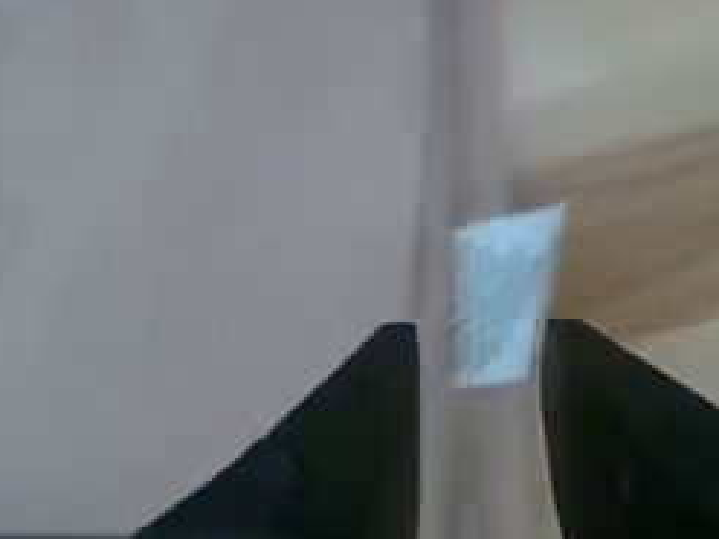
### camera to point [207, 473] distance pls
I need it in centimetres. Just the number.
16.4

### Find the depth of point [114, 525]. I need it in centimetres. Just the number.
16.6

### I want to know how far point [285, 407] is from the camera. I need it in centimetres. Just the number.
16.1

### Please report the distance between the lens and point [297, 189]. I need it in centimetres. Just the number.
16.0

